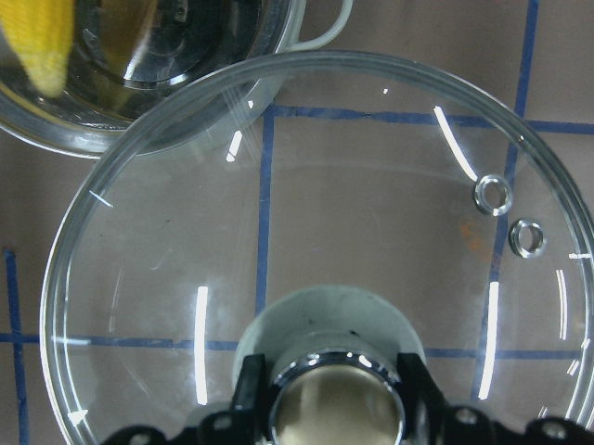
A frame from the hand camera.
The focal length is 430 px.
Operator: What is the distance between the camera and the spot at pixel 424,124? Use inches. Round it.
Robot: ~16 in.
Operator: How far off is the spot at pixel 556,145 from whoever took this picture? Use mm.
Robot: ~415 mm.
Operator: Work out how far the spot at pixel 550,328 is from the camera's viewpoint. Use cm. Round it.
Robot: ~45 cm.
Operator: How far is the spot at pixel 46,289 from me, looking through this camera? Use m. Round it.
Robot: ~0.18 m.
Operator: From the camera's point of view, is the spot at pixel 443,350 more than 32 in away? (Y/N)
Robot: N.
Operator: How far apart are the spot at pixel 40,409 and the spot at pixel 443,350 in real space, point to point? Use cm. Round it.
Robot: ~43 cm.
